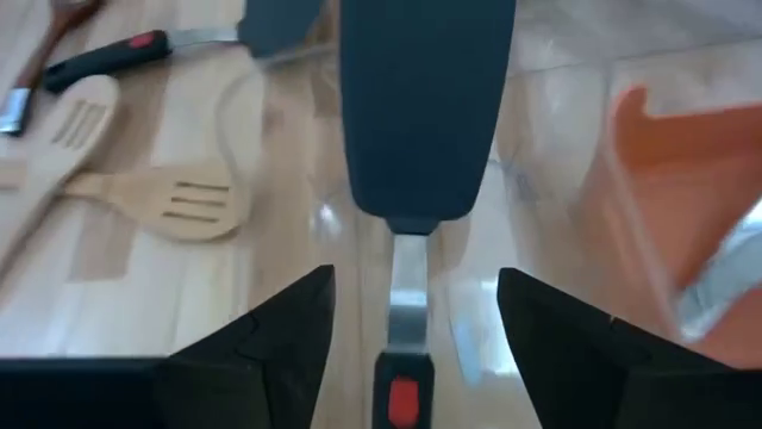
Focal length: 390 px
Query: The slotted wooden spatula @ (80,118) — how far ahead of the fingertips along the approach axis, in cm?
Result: 21.7
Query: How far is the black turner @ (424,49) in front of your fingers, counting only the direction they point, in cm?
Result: 8.9
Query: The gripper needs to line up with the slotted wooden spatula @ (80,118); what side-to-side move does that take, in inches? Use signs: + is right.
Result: -9.8
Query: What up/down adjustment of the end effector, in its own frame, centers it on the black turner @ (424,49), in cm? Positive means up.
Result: 6.4
